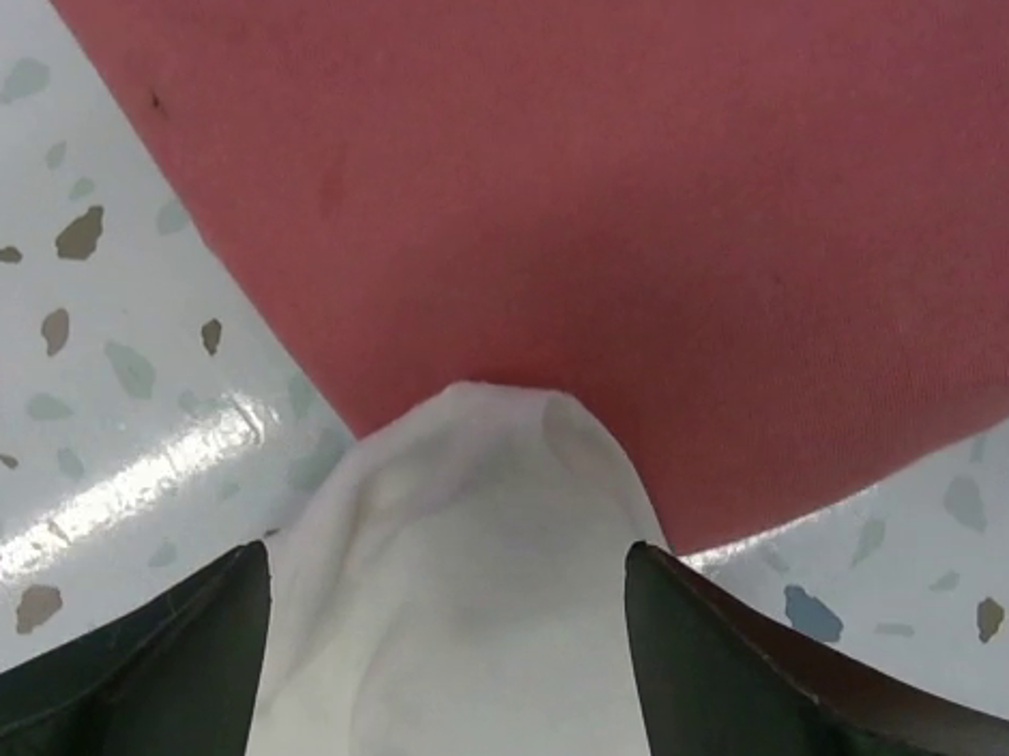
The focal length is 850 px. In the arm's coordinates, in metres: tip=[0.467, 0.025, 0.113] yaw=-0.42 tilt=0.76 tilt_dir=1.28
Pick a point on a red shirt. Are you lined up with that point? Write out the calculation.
Red shirt: at (653, 153)
Going straight down, the gripper lands at: (464, 533)
Offset right in the image ≈ 0.036 m
Offset up in the image ≈ 0.072 m
Image right, in the arm's axes = (cos(yaw), sin(yaw)) = (cos(-0.42), sin(-0.42)) = (0.913, -0.408)
Image up, in the arm's axes = (-sin(yaw), cos(yaw)) = (0.408, 0.913)
Move = offset right · image right + offset up · image up = 0.036 · (0.913, -0.408) + 0.072 · (0.408, 0.913) = (0.062, 0.051) m
Target = tip + move = (0.467, 0.025) + (0.062, 0.051) = (0.529, 0.076) m
Length of the move = √(0.062² + 0.051²) = 0.080 m
Lined up (within 0.02 m)? 0.080 ≥ 0.02, so no
